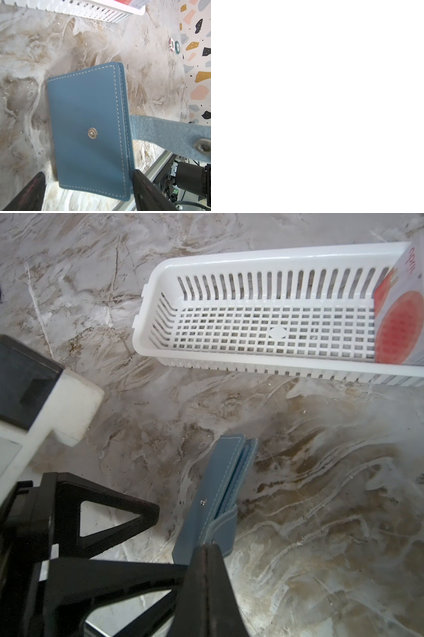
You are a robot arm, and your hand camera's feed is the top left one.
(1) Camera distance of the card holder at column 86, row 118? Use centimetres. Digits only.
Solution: 10.0
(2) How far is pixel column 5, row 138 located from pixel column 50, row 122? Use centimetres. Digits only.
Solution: 4.1
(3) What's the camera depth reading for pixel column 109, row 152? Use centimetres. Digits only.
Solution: 9.5
